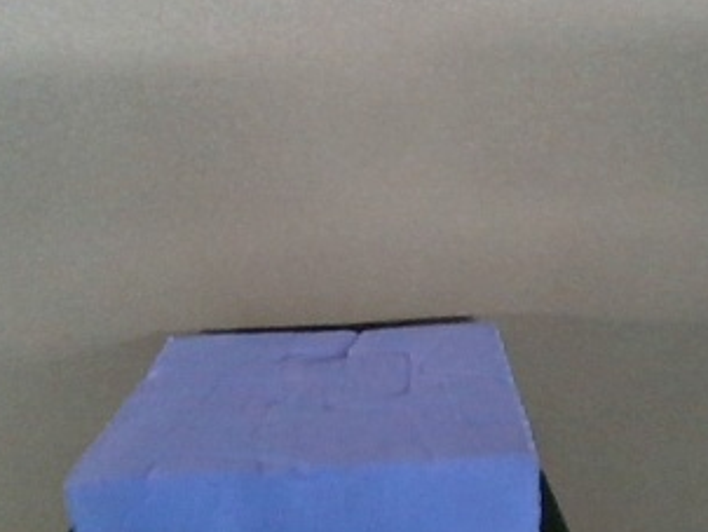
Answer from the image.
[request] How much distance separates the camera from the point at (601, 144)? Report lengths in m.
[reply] 0.167 m
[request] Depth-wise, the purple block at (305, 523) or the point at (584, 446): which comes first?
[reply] the purple block at (305, 523)
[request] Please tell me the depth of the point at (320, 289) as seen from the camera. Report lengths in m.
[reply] 0.177 m
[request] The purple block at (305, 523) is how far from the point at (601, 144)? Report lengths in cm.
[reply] 9.0 cm
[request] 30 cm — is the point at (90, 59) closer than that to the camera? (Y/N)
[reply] Y
